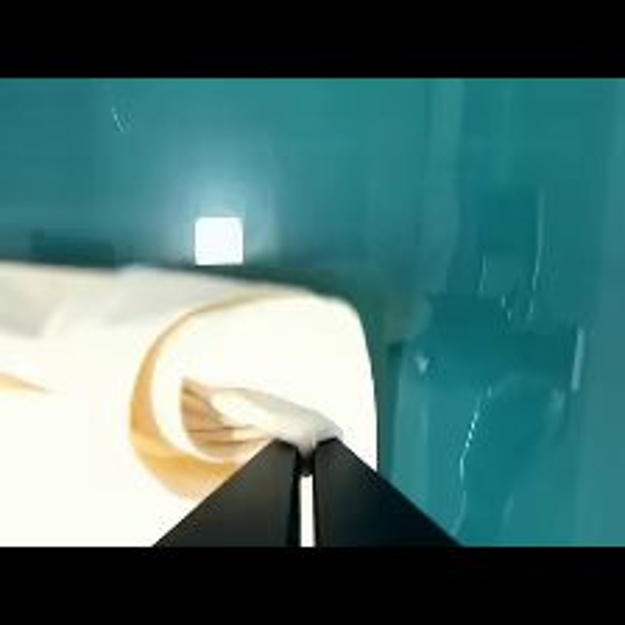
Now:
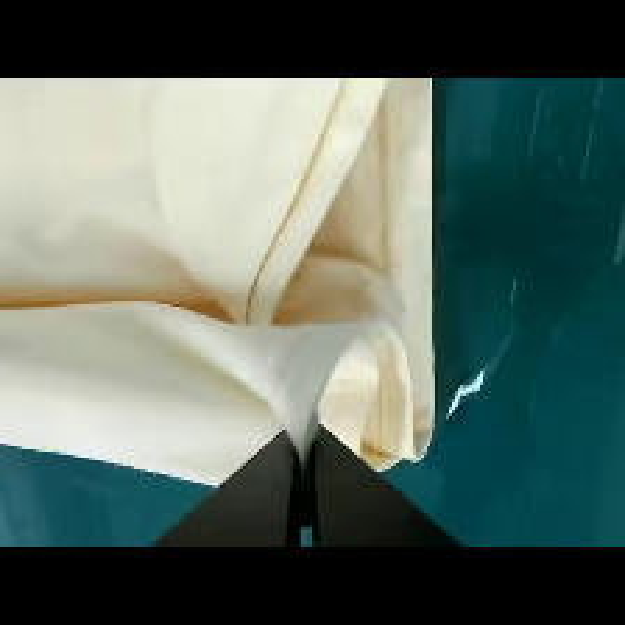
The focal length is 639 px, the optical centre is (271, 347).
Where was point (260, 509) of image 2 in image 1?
on the gripper
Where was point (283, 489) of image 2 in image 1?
on the gripper
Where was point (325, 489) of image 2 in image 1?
on the gripper
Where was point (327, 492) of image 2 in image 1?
on the gripper
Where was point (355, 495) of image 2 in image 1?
on the gripper
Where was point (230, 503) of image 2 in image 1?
on the gripper
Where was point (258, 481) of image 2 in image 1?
on the gripper
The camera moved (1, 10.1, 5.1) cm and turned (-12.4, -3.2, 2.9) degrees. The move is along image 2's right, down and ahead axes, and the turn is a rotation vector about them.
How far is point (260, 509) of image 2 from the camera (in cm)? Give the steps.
Match in image 1: it moves with the camera, so can't triangulate
Depth ≈ 11.5 cm
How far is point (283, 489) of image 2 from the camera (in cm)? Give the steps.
Match in image 1: it moves with the camera, so can't triangulate
Depth ≈ 12.5 cm
